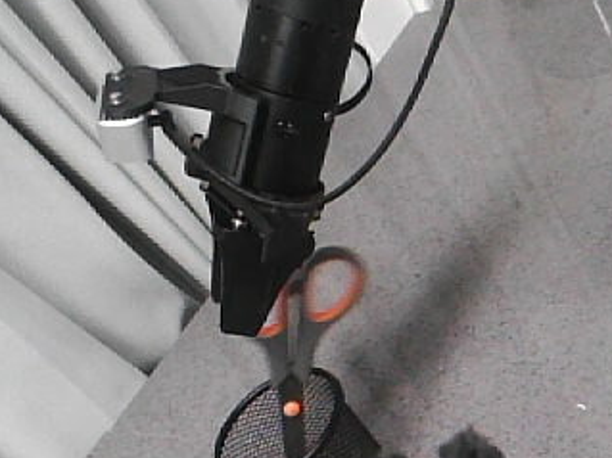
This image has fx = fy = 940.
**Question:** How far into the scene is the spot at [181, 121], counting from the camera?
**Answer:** about 20.4 inches

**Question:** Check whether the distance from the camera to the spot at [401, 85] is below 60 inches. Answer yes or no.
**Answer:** yes

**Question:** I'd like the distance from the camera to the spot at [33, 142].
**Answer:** about 34.6 inches

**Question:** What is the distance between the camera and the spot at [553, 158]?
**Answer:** about 31.9 inches

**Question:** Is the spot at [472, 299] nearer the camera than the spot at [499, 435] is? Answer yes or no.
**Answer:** no

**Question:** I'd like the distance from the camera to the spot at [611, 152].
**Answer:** about 30.4 inches

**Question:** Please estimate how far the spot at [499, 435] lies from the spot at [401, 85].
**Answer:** about 23.3 inches

